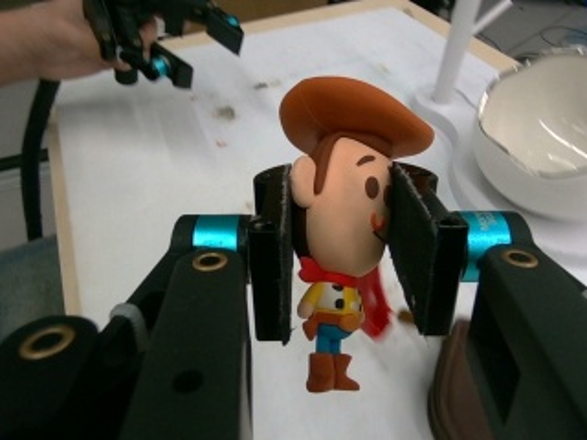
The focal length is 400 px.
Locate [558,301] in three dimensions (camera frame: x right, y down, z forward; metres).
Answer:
(0.040, 0.012, 0.059)

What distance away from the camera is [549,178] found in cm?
25.3

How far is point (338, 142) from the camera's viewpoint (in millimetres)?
114

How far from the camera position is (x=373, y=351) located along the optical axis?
251 mm

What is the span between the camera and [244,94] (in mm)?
462

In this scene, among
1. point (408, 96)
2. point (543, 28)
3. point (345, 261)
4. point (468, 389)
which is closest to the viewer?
point (345, 261)

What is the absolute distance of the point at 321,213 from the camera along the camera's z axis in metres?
0.106

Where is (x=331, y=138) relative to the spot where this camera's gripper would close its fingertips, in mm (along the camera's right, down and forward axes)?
(-2, -30, 4)

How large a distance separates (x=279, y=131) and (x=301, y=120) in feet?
0.985

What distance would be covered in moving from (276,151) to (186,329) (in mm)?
344

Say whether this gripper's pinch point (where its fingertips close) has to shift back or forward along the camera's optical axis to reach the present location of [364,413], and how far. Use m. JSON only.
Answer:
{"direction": "forward", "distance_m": 0.115}

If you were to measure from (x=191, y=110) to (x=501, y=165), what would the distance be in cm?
31.8

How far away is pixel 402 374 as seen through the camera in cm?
24.1

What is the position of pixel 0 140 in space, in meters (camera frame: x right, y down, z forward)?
(-1.023, -0.280, 1.428)

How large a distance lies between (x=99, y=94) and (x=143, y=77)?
0.055 m

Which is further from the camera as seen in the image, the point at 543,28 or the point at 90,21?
the point at 543,28

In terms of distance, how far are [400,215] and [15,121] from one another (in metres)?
1.787

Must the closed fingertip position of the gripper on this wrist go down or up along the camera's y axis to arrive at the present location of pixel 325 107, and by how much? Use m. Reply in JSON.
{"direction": "up", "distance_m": 0.039}

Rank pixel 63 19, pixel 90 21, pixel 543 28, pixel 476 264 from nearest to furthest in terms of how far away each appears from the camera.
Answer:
1. pixel 476 264
2. pixel 90 21
3. pixel 63 19
4. pixel 543 28

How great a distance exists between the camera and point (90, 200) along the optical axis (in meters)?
0.354

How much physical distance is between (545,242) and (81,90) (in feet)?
1.663

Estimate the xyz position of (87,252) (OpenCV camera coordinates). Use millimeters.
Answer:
(-160, 25, 315)

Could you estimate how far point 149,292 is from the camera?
76 mm

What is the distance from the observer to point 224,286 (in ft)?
0.218

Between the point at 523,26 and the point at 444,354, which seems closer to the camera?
the point at 444,354

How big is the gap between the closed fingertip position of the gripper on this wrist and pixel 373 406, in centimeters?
15.9

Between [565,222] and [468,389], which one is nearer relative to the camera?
[468,389]
